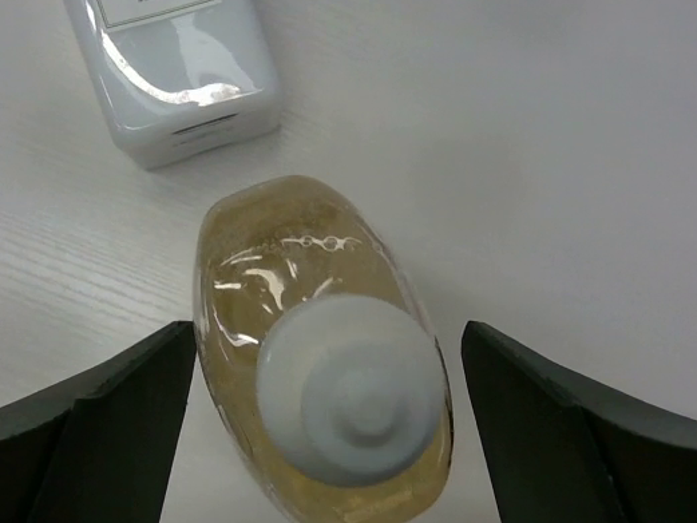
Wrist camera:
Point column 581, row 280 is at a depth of 28.0 centimetres.
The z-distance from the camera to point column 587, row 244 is 28.2 centimetres.
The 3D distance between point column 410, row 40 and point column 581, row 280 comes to 15.5 centimetres.
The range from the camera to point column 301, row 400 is 7.6 centimetres.
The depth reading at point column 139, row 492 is 10.9 centimetres.
